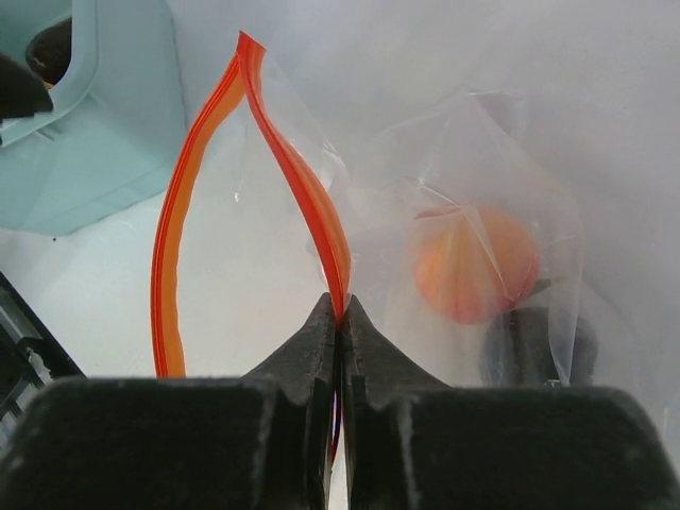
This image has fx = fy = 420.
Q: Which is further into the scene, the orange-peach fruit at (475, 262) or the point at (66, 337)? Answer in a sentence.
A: I'd go with the point at (66, 337).
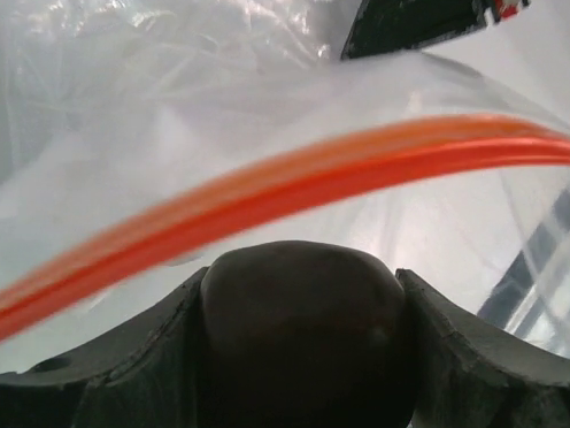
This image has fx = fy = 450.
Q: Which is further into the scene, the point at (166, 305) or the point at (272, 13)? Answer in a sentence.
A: I'd go with the point at (272, 13).
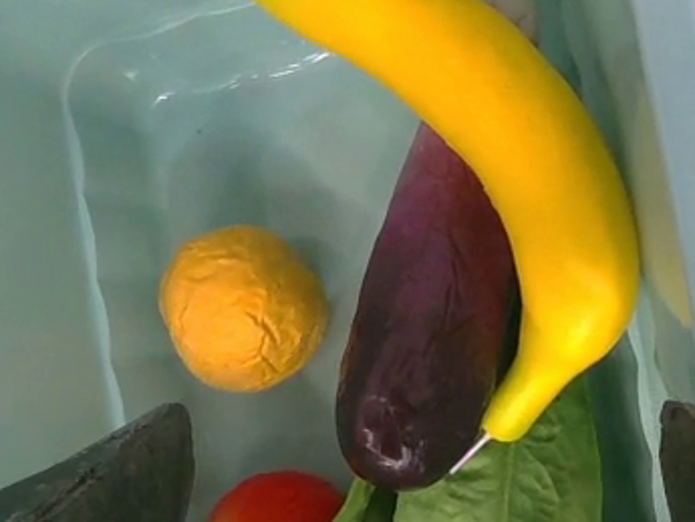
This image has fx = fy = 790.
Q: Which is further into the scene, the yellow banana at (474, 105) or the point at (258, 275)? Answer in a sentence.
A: I'd go with the point at (258, 275).
